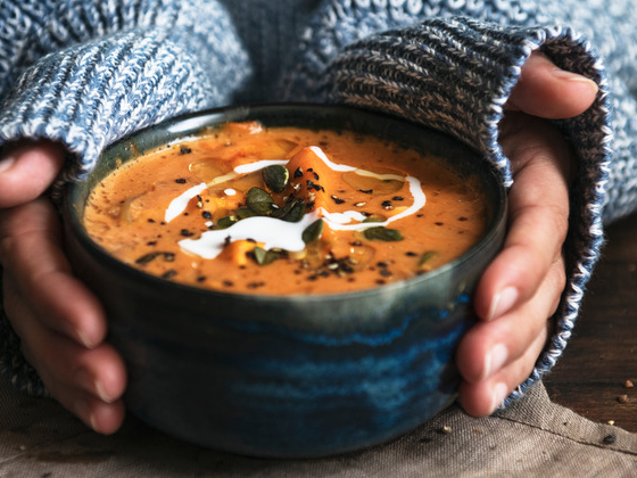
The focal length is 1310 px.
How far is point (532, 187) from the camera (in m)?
0.472
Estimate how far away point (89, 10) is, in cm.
55.3
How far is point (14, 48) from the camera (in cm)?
54.6
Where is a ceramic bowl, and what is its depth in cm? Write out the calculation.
Location: (289, 337)
Edge pixels: (112, 330), (473, 316)
Size in the image = √((473 - 112)² + (330 - 316)²) = 361 px
Actual size ≈ 11.0 cm
Depth = focal length · actual size / size in the image = 1310 · 11.0 / 361 = 39.9 cm
